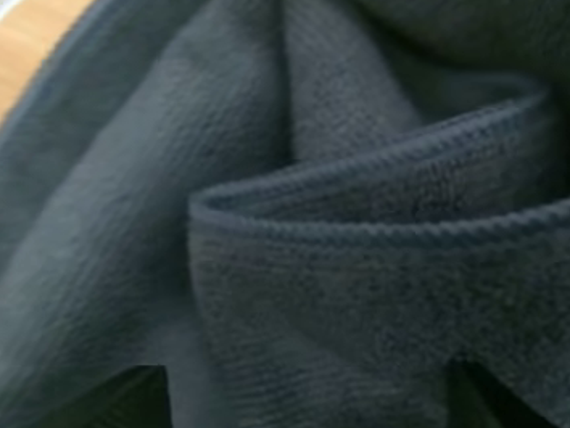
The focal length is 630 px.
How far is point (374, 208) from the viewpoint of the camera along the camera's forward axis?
0.388ft

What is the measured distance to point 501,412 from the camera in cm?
8.7

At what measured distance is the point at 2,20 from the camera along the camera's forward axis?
0.19m

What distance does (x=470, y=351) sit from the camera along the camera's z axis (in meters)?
0.12

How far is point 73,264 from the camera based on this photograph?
0.13 metres

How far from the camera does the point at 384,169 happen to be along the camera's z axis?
4.60 inches

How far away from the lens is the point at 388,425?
0.390 feet
